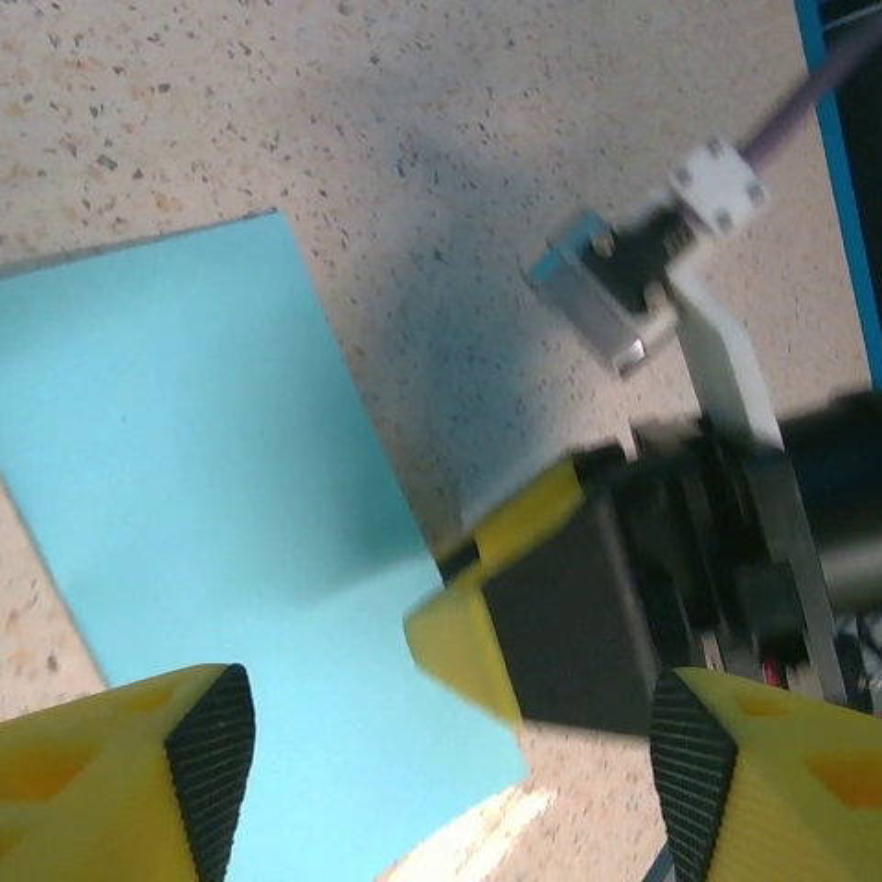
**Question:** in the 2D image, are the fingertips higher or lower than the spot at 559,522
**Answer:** Lower.

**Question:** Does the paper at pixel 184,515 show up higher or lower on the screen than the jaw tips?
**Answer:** Higher.

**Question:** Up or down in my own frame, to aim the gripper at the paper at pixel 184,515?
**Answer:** Down.

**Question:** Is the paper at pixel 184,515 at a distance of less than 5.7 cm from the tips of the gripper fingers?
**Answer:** No.

